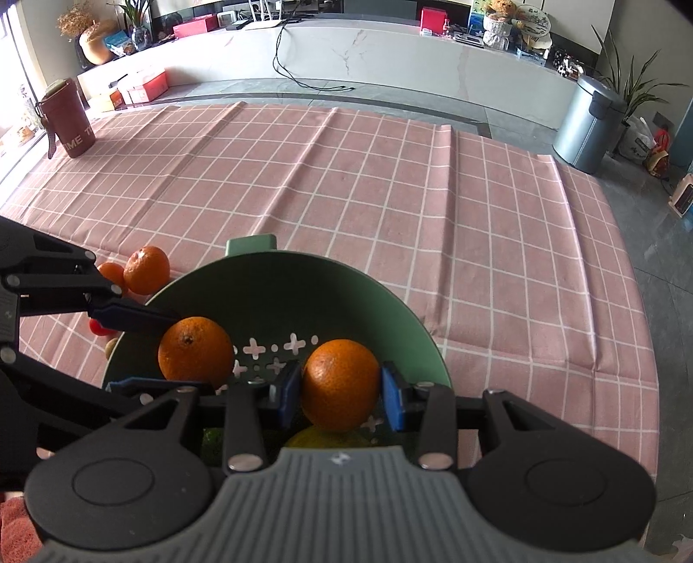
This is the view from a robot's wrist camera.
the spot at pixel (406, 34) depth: 1088 mm.
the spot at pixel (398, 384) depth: 111 mm.
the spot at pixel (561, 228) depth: 311 mm.
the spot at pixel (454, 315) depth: 254 mm.
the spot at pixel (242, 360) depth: 232 mm.
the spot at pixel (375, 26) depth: 1154 mm.
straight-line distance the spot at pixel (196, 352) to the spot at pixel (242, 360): 84 mm.
